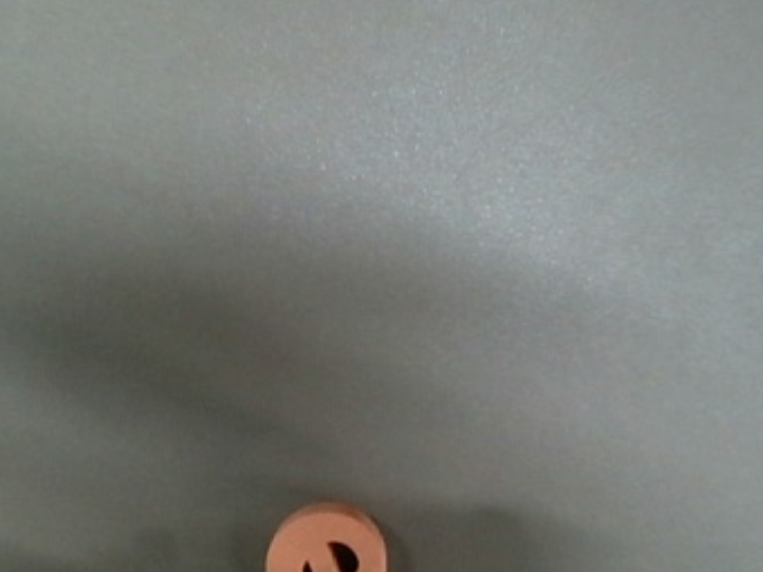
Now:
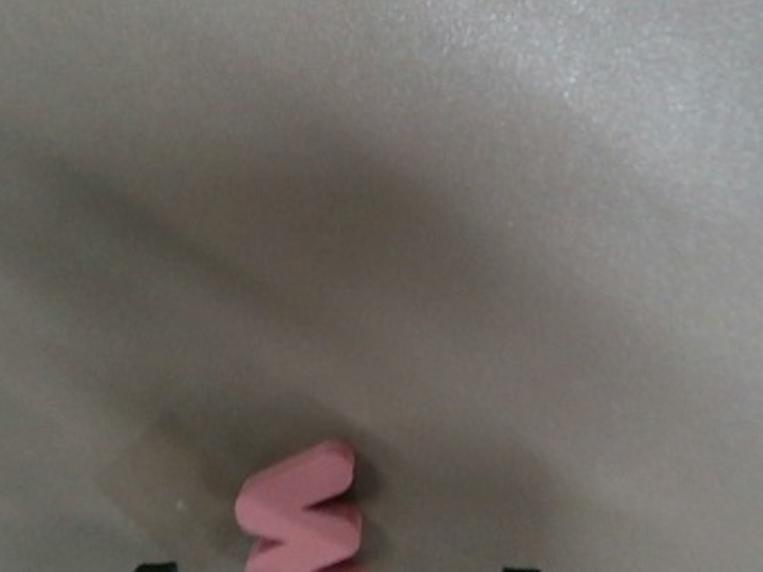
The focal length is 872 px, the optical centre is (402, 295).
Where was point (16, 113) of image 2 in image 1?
out of view
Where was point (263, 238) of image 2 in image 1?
out of view
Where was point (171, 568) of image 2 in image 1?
on the gripper
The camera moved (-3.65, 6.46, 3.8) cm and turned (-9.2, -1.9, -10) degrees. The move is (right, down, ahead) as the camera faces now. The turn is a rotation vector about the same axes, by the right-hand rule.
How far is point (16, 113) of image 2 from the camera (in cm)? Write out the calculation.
Match in image 1: out of view, so can't triangulate
Estimated depth: about 16.4 cm
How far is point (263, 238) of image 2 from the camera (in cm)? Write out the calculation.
Match in image 1: out of view, so can't triangulate
Estimated depth: about 16.8 cm
